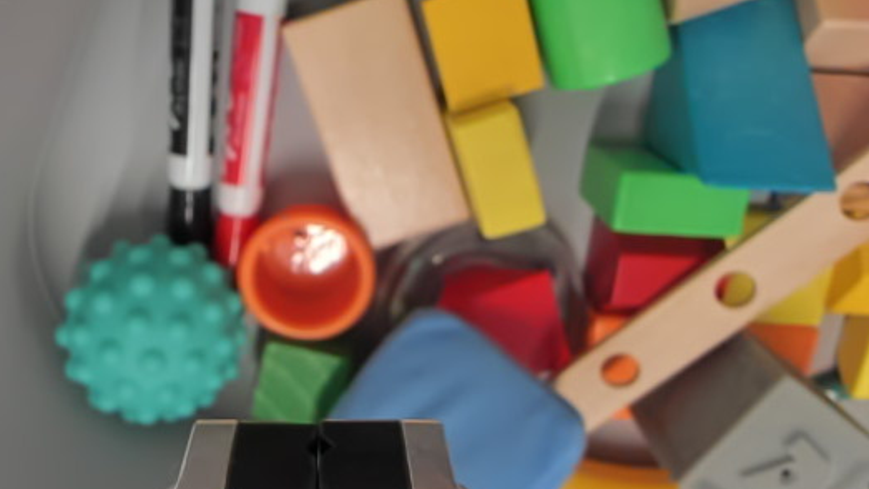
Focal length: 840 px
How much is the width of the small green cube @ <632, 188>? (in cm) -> 2.4
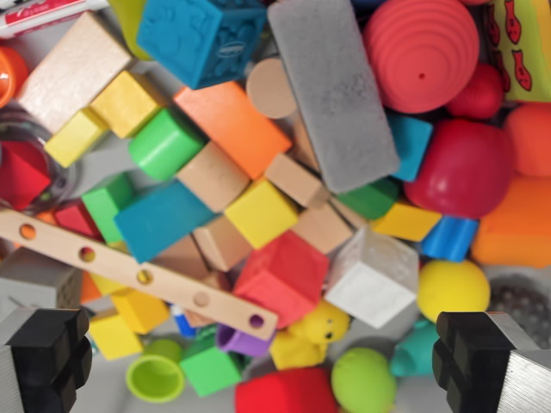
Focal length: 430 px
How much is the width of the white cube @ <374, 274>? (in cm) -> 7.6
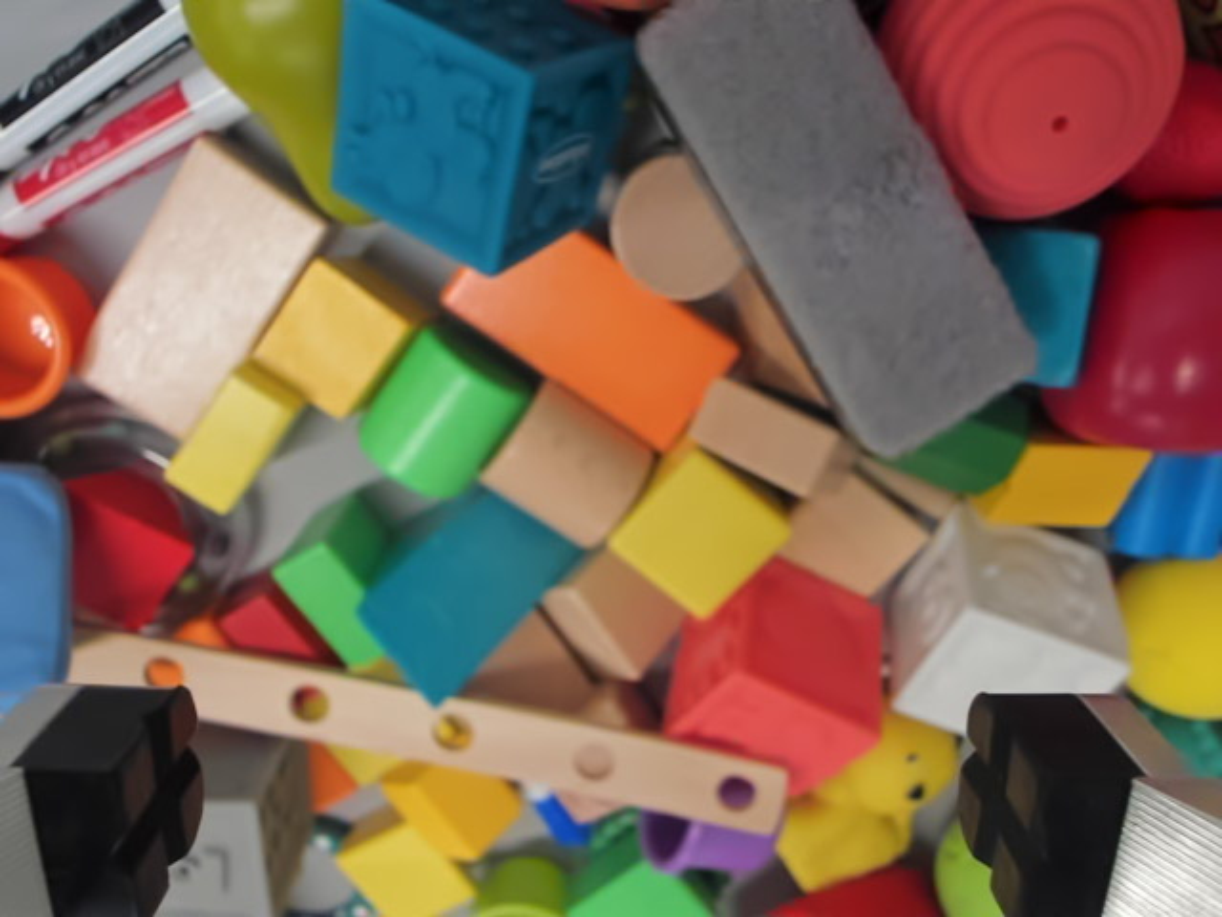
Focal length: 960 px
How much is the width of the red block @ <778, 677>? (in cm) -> 7.9
